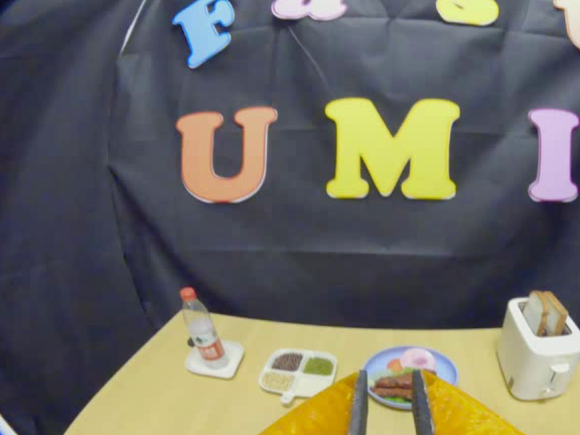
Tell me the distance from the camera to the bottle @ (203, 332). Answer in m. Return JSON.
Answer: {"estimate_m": 0.624}
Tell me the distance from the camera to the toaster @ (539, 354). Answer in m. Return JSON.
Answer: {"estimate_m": 0.376}
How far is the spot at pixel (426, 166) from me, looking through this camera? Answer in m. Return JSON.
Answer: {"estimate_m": 0.774}
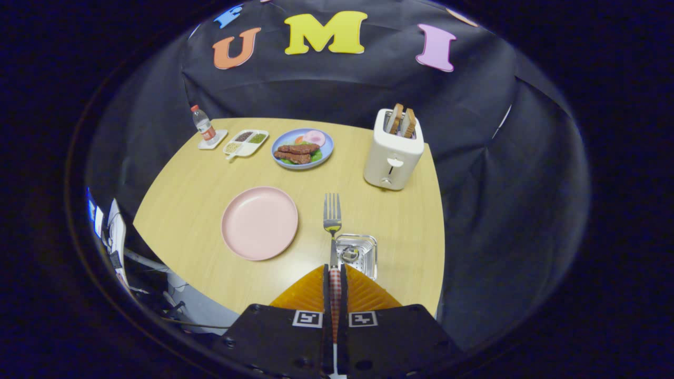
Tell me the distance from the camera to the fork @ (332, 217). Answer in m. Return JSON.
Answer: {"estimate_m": 0.199}
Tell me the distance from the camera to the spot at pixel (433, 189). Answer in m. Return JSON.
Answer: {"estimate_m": 0.482}
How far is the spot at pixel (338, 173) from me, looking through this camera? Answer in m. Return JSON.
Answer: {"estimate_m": 0.498}
